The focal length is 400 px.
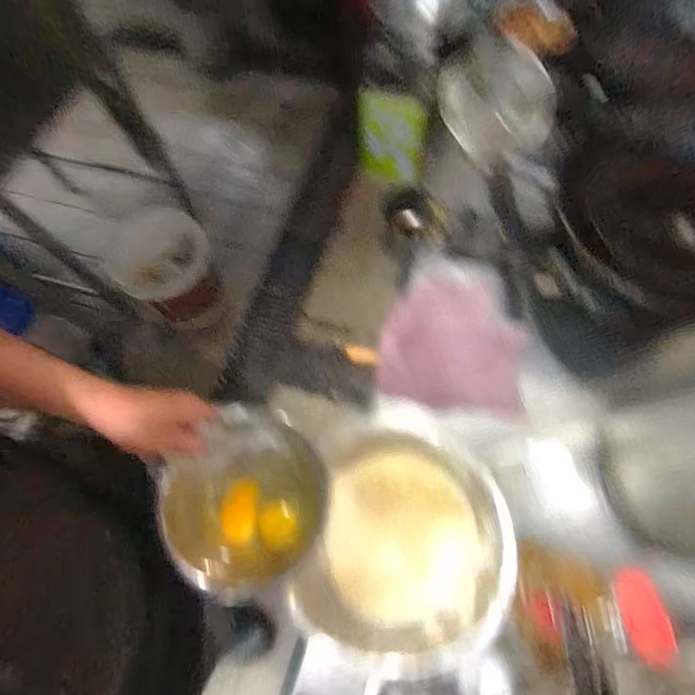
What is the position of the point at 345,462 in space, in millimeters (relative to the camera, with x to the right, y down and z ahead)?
(-3, 194, 682)

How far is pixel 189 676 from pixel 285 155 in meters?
2.038

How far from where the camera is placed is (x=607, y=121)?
850 mm

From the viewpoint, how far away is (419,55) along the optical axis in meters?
1.469

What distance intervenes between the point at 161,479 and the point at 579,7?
5.083ft

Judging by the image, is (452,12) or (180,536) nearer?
(180,536)

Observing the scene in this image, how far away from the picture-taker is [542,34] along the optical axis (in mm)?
1215

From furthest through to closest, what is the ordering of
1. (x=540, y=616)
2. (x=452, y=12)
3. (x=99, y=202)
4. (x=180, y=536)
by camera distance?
(x=99, y=202), (x=452, y=12), (x=540, y=616), (x=180, y=536)

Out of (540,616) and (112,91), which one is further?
(112,91)

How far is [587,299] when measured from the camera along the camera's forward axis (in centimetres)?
80.1

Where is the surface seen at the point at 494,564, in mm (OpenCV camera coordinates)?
(211, 313, 582)

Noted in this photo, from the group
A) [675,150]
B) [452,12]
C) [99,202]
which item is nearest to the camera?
[675,150]

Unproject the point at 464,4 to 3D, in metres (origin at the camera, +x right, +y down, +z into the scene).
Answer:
(0.383, -1.128, 1.327)

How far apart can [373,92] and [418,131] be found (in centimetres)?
22.9

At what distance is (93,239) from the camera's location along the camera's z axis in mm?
1653

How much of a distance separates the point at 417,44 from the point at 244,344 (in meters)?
1.271

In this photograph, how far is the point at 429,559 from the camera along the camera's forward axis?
2.039 feet

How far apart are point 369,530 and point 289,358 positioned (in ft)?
3.122

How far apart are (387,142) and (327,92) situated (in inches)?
12.86

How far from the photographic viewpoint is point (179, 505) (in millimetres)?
449

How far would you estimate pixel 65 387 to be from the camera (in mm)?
364

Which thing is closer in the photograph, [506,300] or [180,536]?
[180,536]

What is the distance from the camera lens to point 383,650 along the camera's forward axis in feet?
1.768
